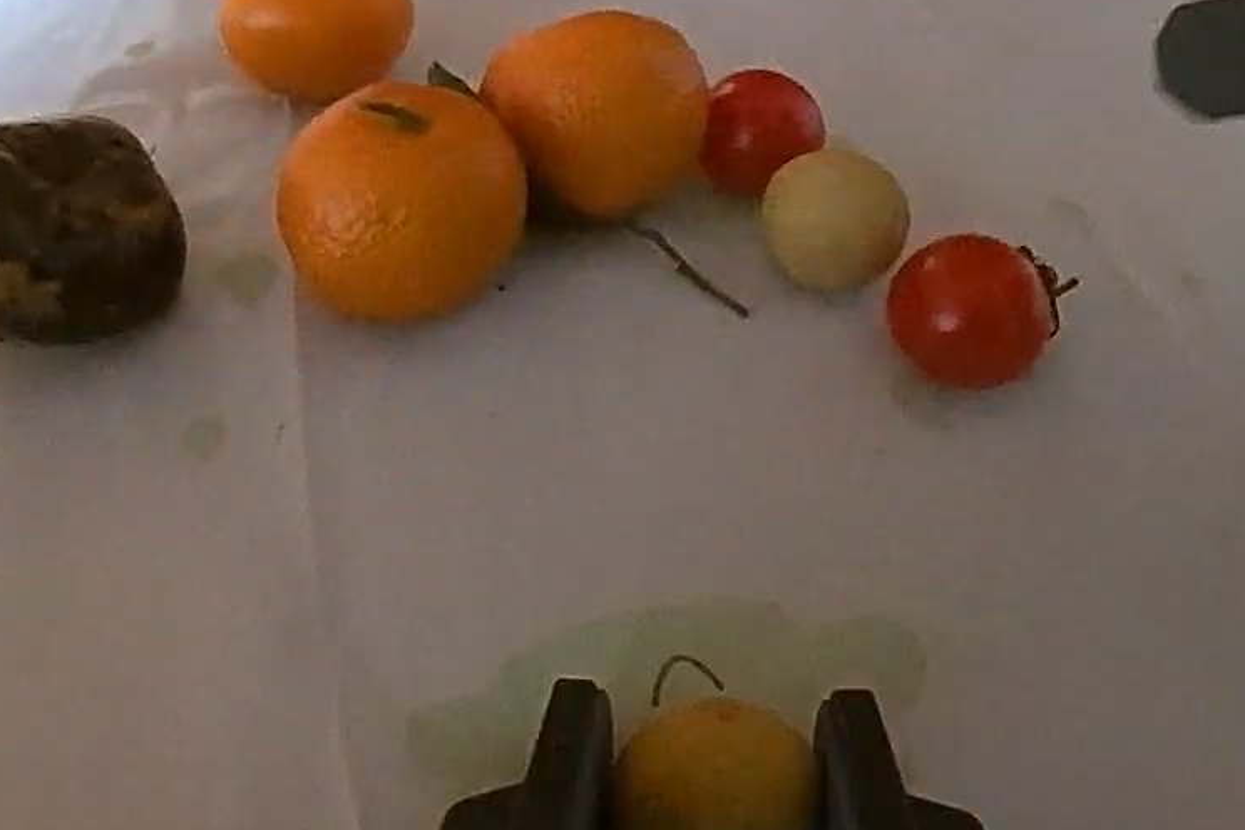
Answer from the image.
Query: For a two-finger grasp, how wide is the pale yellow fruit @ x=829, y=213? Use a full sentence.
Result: The estimated width of the pale yellow fruit @ x=829, y=213 is 26 millimetres.
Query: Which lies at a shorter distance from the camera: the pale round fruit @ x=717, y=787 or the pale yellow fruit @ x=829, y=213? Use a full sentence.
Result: Of the pale round fruit @ x=717, y=787 and the pale yellow fruit @ x=829, y=213, the shallower in depth is the pale round fruit.
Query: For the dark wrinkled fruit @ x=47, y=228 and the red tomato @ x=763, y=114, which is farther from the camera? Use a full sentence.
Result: Between the dark wrinkled fruit @ x=47, y=228 and the red tomato @ x=763, y=114, the object deeper in the scene is the red tomato.
